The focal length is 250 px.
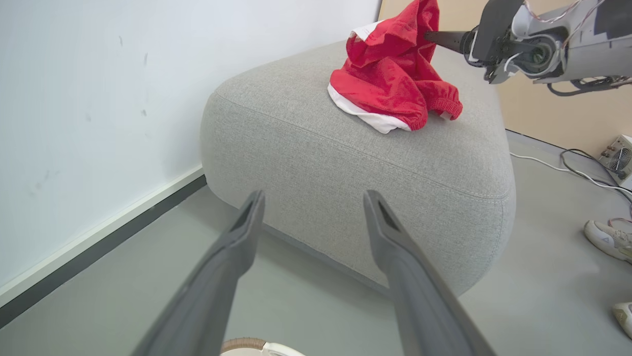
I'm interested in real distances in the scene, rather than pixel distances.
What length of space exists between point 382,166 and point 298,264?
0.994 feet

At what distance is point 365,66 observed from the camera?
15.29 inches

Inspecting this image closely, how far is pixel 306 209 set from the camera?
0.401m

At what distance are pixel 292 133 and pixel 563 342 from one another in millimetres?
692

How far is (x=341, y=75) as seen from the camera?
39.6 centimetres

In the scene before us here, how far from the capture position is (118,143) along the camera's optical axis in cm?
43.4

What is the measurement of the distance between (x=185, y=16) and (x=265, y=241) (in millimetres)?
475

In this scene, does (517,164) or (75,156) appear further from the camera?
(517,164)

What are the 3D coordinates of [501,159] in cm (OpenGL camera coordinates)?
(27.6, 2.8, -36.2)

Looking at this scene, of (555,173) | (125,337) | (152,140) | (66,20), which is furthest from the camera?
(555,173)

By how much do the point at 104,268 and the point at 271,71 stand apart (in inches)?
19.64

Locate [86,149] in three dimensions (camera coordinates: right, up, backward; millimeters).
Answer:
(-378, 47, -390)

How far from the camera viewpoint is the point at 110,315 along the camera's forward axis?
1.295 feet

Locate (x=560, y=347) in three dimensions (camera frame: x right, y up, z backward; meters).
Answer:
(0.504, -0.346, -0.457)

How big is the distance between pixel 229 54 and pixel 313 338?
0.630m

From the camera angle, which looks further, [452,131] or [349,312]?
[349,312]

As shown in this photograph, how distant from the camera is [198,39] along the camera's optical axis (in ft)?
1.645

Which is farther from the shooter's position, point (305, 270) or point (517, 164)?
point (517, 164)

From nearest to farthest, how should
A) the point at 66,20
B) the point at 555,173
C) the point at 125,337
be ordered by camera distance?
the point at 66,20, the point at 125,337, the point at 555,173

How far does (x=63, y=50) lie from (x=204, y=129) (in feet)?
0.689

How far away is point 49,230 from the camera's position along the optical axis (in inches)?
14.79

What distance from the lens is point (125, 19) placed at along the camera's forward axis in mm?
375

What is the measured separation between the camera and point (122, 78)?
0.401m
